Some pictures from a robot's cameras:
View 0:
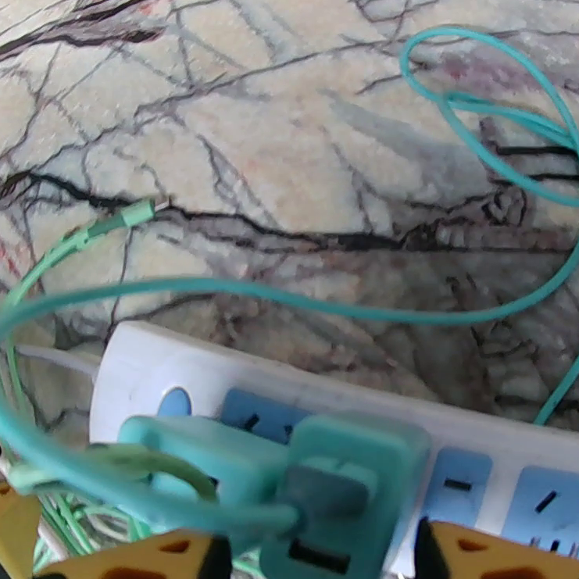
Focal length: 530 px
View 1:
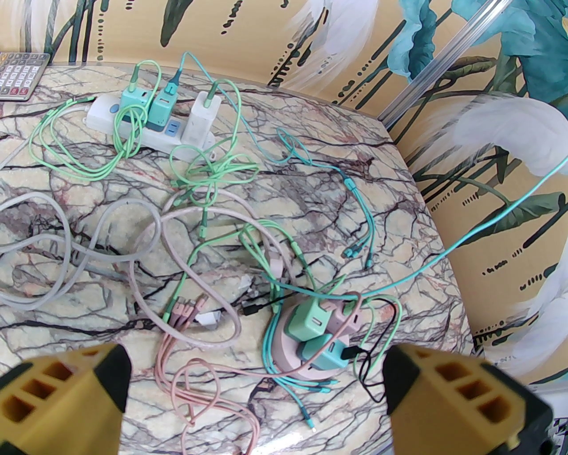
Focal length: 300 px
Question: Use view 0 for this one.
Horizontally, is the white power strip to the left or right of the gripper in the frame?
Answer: left

